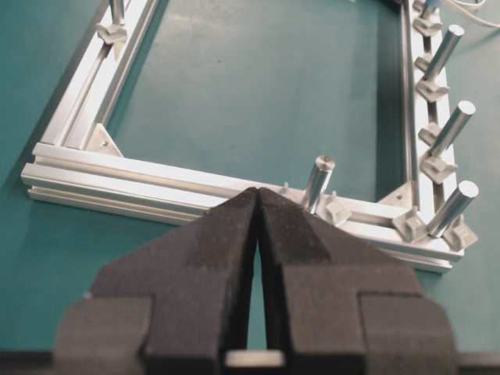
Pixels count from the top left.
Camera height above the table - 312 millimetres
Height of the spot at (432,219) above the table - 35 millimetres
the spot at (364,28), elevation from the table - 0 millimetres
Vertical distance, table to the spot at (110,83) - 23 millimetres
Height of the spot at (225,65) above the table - 0 millimetres
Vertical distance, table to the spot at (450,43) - 70 millimetres
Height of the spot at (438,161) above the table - 31 millimetres
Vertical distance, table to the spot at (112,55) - 24 millimetres
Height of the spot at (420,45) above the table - 27 millimetres
